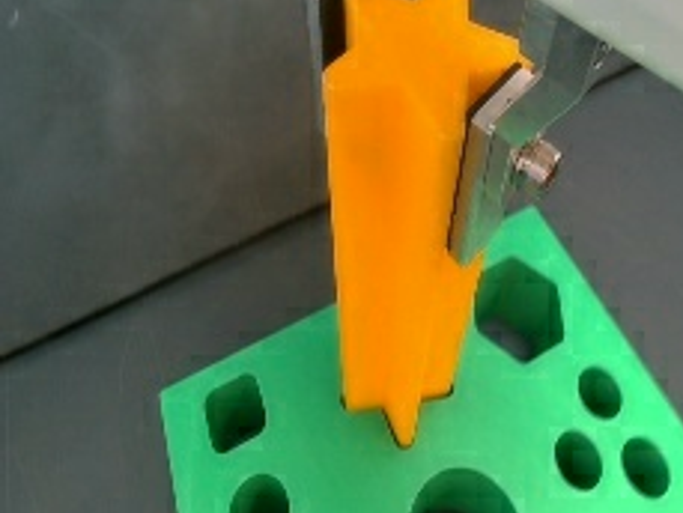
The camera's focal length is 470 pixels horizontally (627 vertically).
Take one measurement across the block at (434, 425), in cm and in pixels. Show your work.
Physical size ≈ 25.1 cm
Opposite edges: (165, 425), (681, 425)
Size in pixels = 681 - 165 = 516 px
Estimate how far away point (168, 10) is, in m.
0.295
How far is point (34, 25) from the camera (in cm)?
27.4
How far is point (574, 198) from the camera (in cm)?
37.0
